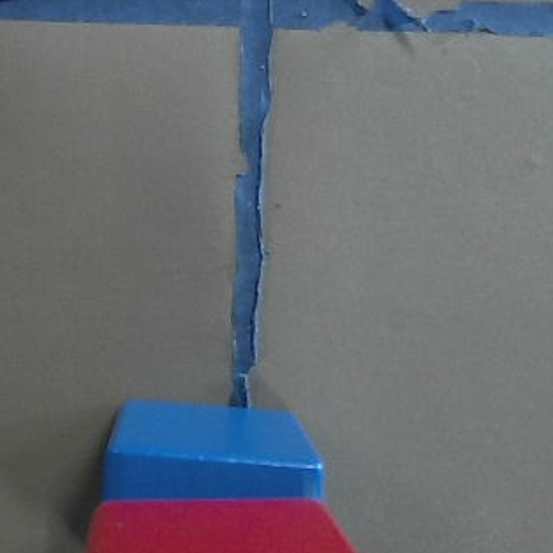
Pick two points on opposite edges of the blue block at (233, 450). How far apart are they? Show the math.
Real span ≈ 4.9 cm
Opposite edges: (108, 450), (316, 450)
Apparent span = 316 - 108 = 208 px
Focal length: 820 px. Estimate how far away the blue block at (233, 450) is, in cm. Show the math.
Distance from the camera = focal length · real span / apparent span = 820 · 4.9 / 208 = 19.3 cm
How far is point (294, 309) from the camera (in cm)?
23.4
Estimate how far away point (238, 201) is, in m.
0.235
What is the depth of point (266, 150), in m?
0.235
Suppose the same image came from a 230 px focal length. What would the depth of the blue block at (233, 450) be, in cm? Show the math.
Distance from the camera = focal length · real span / apparent span = 230 · 4.9 / 208 = 5.4 cm
